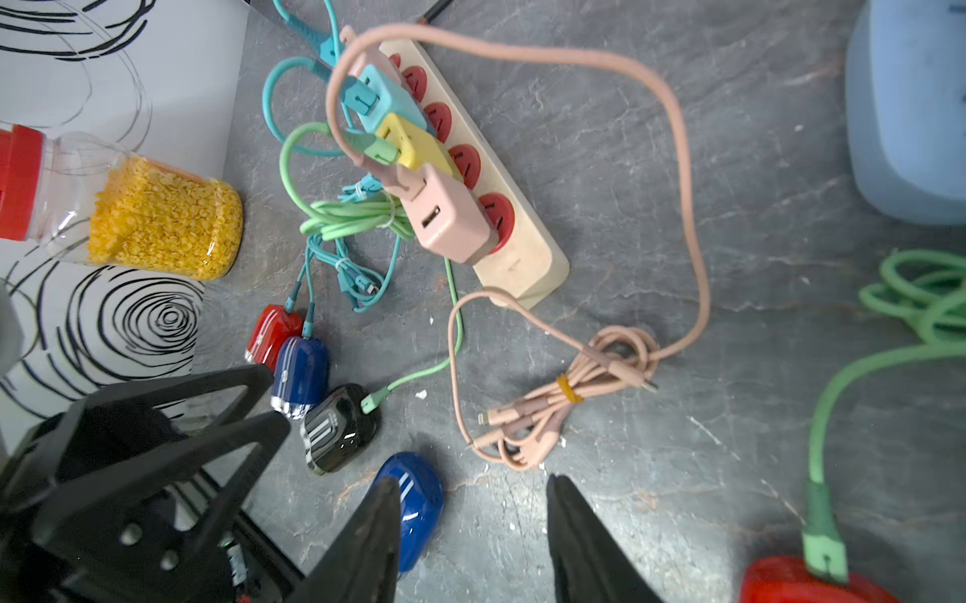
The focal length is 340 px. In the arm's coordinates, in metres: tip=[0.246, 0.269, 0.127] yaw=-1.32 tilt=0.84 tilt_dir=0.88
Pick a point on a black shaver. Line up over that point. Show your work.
Black shaver: at (340, 427)
Spot straight below the gripper: (588, 430)
Error right in the picture ≈ -0.186 m
Error up in the picture ≈ -0.012 m
Picture right, in the arm's axes = (cos(yaw), sin(yaw)) = (cos(-1.32), sin(-1.32)) = (0.248, -0.969)
Picture up, in the arm's axes = (-sin(yaw), cos(yaw)) = (0.969, 0.248)
Move = error right · picture right + error up · picture up = -0.186 · (0.248, -0.969) + (-0.012) · (0.969, 0.248) = (-0.058, 0.177) m
Target = tip + move = (0.246, 0.269) + (-0.058, 0.177) = (0.188, 0.446) m
Length of the move = √((-0.058)² + 0.177²) = 0.186 m
Already lined up (within 0.02 m)? 0.186 ≥ 0.02, so no
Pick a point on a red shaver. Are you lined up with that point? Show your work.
Red shaver: at (272, 334)
Spot straight below the gripper: (588, 430)
Error right in the picture ≈ -0.302 m
Error up in the picture ≈ 0.061 m
Picture right, in the arm's axes = (cos(yaw), sin(yaw)) = (cos(-1.32), sin(-1.32)) = (0.248, -0.969)
Picture up, in the arm's axes = (-sin(yaw), cos(yaw)) = (0.969, 0.248)
Move = error right · picture right + error up · picture up = -0.302 · (0.248, -0.969) + 0.061 · (0.969, 0.248) = (-0.016, 0.308) m
Target = tip + move = (0.246, 0.269) + (-0.016, 0.308) = (0.230, 0.577) m
Length of the move = √((-0.016)² + 0.308²) = 0.308 m
Lined up (within 0.02 m)? 0.308 ≥ 0.02, so no
